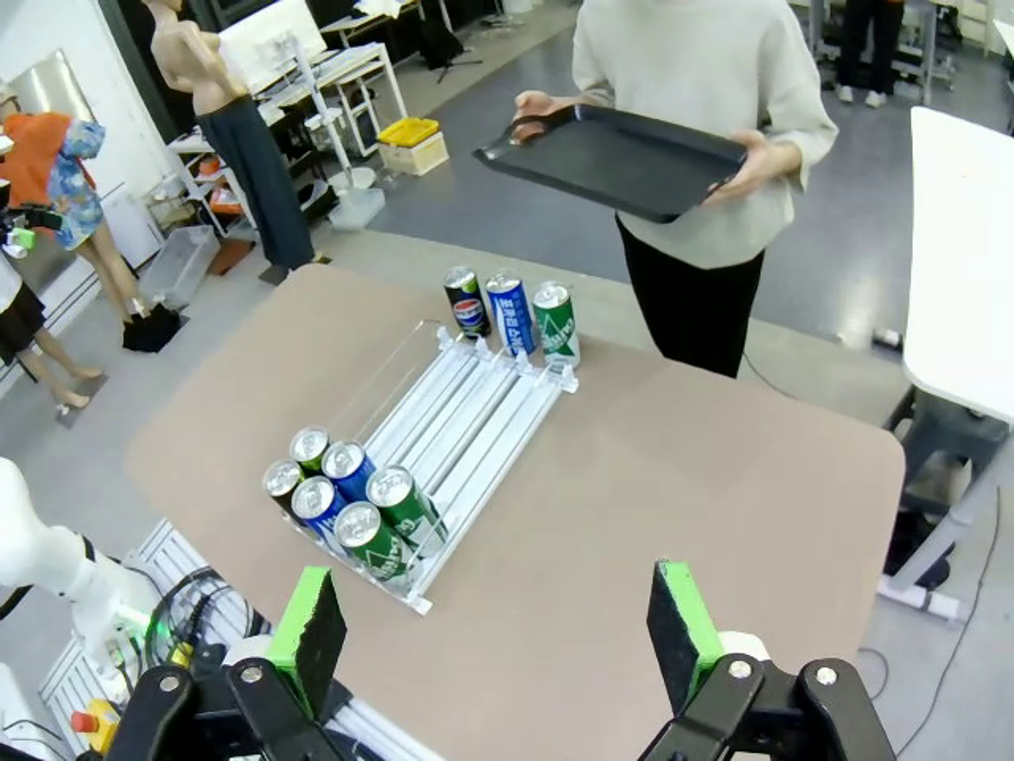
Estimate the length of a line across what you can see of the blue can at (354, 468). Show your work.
Actual span ≈ 4.8 cm
Edges: (334, 484), (368, 458)
Span in the image = √((368 − 334)² + (484 − 458)²) = 43 px
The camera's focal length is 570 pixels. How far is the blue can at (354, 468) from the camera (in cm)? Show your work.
Distance from the camera = focal length × actual span ÷ span in the image = 570 × 4.8 ÷ 43 = 63.6 cm
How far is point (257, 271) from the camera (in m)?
2.993
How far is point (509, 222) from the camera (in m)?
2.723
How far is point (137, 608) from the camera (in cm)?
80.4
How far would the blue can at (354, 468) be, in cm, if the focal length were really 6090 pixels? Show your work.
Distance from the camera = focal length × actual span ÷ span in the image = 6090 × 4.8 ÷ 43 = 679.8 cm
